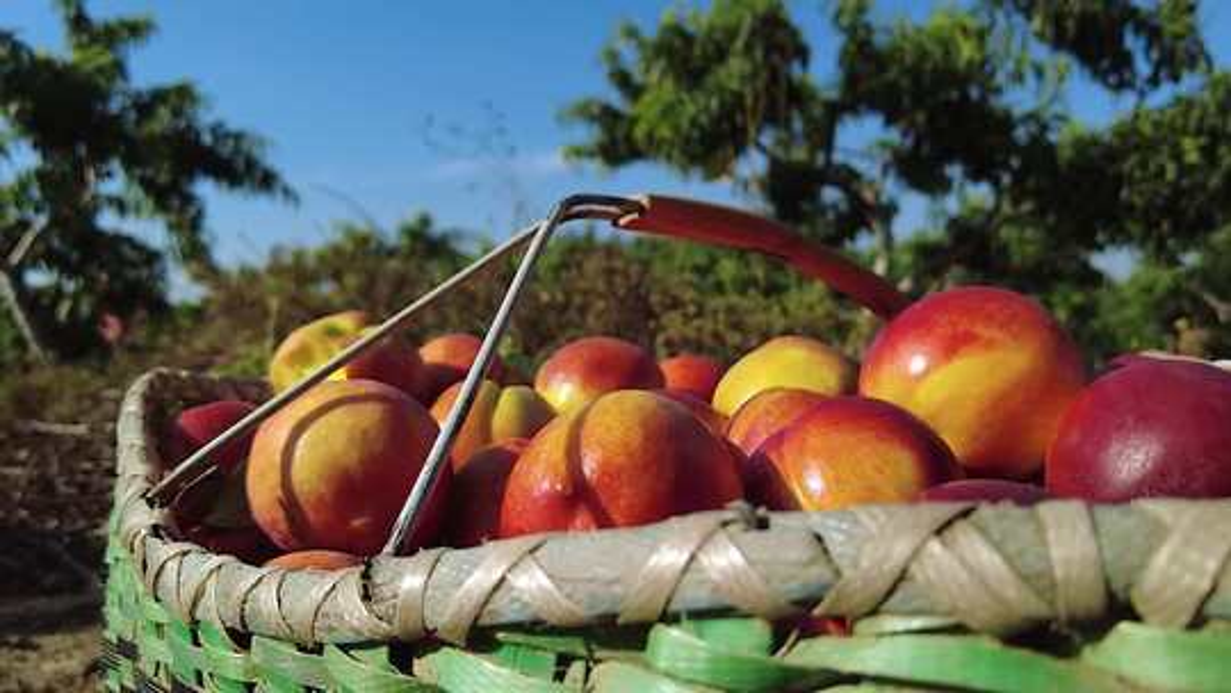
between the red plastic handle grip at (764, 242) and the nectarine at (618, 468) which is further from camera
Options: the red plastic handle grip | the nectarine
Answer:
the red plastic handle grip
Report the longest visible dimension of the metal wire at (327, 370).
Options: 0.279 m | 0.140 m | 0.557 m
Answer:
0.140 m
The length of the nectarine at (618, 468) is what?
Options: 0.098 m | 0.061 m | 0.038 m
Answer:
0.061 m
